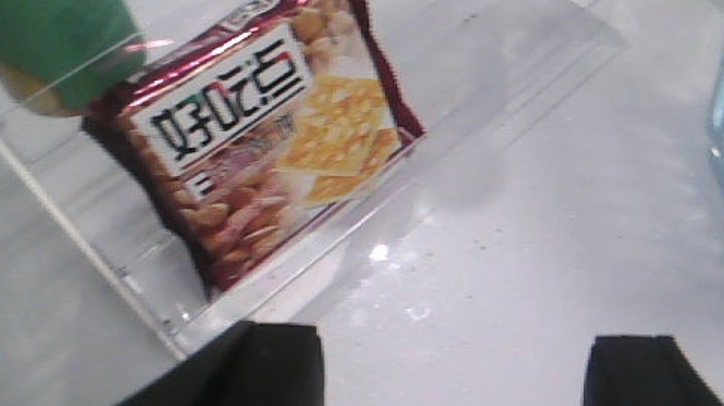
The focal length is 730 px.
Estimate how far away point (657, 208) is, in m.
0.428
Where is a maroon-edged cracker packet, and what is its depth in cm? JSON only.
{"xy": [258, 127], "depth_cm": 35.3}
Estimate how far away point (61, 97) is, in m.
0.329
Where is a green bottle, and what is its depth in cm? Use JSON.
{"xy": [55, 12], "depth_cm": 30.4}
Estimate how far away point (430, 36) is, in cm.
51.2
